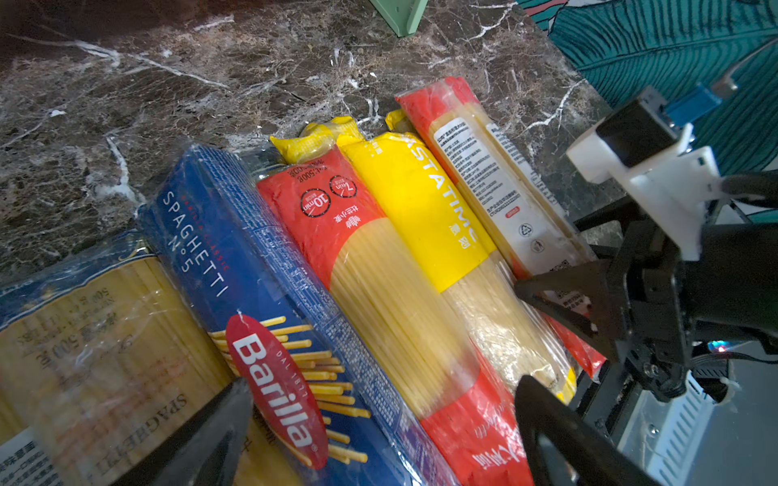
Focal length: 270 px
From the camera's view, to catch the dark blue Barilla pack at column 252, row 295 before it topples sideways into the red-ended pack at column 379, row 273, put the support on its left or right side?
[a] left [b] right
b
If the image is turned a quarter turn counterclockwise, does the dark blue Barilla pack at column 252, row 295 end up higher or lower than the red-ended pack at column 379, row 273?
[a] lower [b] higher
a
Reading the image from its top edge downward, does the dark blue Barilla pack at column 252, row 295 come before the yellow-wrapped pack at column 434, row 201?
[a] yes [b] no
b
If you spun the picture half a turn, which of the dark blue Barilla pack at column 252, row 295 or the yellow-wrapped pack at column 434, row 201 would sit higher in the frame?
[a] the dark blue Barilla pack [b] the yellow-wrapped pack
a
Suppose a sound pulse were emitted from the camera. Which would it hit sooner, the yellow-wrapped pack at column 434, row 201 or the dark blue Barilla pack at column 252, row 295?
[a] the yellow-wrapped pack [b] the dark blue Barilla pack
b
